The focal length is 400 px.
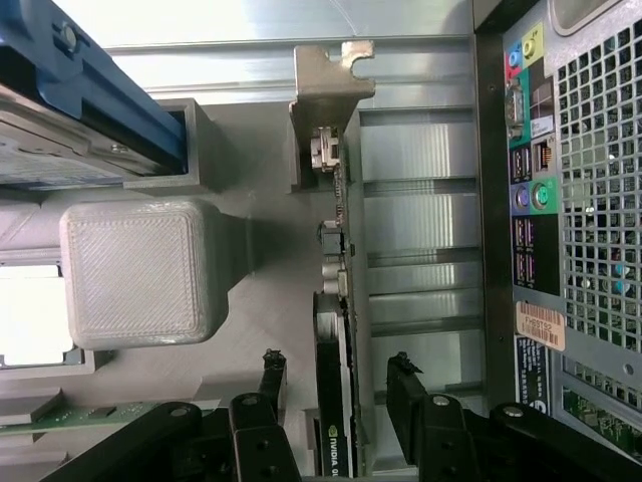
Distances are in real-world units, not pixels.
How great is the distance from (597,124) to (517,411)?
0.377ft

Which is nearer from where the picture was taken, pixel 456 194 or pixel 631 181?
pixel 631 181

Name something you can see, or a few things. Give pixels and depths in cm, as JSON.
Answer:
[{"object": "gpu", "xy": [333, 423], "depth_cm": 14.4}, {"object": "grey block", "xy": [135, 272], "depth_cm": 7.4}]

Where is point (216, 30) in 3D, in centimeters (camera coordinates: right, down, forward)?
(-5.7, -11.8, 21.4)

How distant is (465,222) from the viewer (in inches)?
8.88

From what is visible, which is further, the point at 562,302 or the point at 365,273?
the point at 365,273

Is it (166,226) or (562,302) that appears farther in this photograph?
(562,302)

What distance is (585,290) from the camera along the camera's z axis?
15.9cm

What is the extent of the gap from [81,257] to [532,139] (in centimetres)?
19.1

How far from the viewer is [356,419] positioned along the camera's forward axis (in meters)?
0.146

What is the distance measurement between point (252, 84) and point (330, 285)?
0.131 meters

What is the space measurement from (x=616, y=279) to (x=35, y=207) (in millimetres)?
266

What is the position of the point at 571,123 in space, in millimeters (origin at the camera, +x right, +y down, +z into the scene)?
(103, -50, 161)

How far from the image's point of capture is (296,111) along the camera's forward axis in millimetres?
106

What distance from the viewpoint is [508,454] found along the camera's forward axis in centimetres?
8.7

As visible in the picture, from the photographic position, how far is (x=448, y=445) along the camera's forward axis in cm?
8.2

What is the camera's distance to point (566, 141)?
164 millimetres

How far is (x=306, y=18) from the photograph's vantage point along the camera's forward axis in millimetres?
216
